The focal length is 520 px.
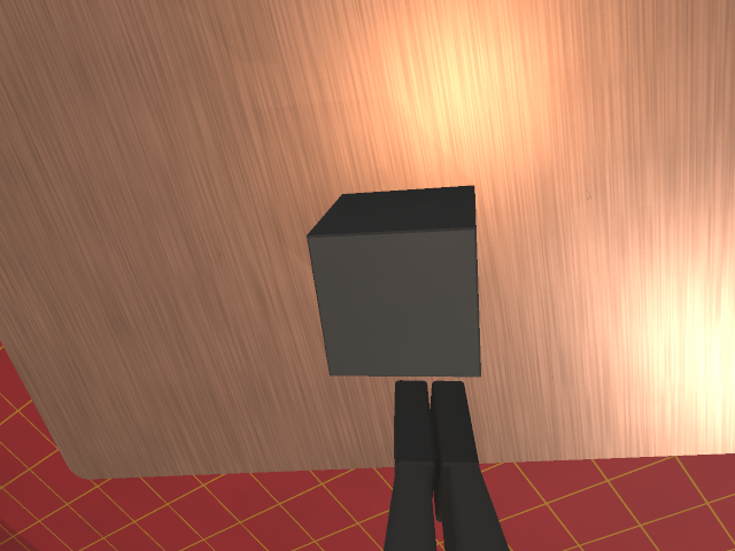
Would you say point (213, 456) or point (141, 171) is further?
point (213, 456)

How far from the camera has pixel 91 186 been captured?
24.3cm

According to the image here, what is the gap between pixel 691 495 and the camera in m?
0.255

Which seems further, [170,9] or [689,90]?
[170,9]

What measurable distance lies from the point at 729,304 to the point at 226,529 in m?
0.299

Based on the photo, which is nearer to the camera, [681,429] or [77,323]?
[681,429]

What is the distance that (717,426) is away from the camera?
23.5 centimetres

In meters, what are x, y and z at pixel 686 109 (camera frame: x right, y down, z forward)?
(0.114, -0.060, 0.188)

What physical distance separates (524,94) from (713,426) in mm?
172

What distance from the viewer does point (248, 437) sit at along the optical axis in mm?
288

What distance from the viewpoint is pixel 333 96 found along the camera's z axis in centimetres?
20.8

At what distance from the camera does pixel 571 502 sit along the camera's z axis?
0.270 meters

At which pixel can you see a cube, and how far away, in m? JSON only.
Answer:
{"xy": [399, 282], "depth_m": 0.174}

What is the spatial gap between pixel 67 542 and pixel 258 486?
16.5 cm

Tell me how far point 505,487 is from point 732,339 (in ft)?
0.422

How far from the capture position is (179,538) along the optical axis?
1.107ft

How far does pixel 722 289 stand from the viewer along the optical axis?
0.692 ft

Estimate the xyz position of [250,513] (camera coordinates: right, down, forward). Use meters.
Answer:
(-0.070, 0.144, 0.316)
